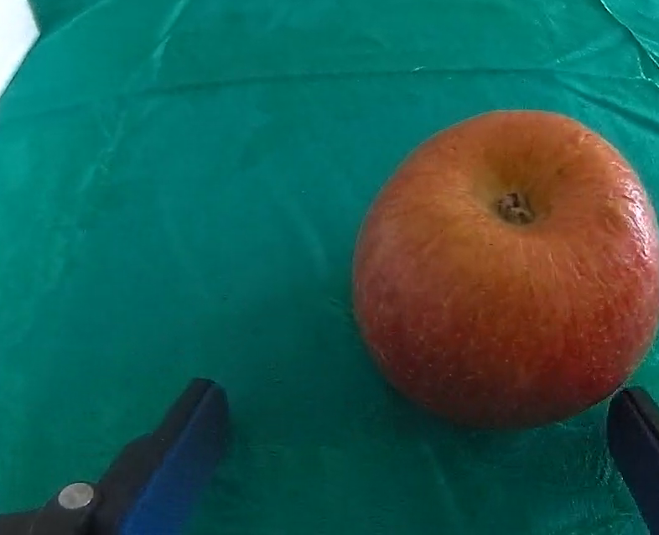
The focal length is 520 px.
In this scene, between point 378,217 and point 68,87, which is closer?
point 378,217

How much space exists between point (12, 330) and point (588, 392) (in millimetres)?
159

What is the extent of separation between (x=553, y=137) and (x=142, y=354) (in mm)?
114

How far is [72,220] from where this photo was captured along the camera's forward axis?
0.166 m

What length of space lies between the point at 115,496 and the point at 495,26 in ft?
0.778

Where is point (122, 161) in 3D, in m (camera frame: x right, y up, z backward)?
(-0.079, 0.038, -0.181)

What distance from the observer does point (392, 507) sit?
10.6cm

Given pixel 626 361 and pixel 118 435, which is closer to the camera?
pixel 626 361

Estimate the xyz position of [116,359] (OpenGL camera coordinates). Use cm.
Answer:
(-6.0, -2.5, -13.4)

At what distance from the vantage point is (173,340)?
13.6cm

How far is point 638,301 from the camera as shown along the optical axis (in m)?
0.076

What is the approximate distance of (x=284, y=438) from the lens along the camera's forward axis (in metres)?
0.118

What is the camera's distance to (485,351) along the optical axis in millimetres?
79

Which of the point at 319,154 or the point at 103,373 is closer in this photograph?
the point at 103,373

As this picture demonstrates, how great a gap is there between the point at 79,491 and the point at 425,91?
174mm

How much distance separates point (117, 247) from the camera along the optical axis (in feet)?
0.516

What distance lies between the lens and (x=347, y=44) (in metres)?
0.214

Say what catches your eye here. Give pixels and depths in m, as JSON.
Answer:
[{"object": "green tablecloth", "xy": [272, 46], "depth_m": 0.218}, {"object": "red apple", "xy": [508, 270], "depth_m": 0.077}]
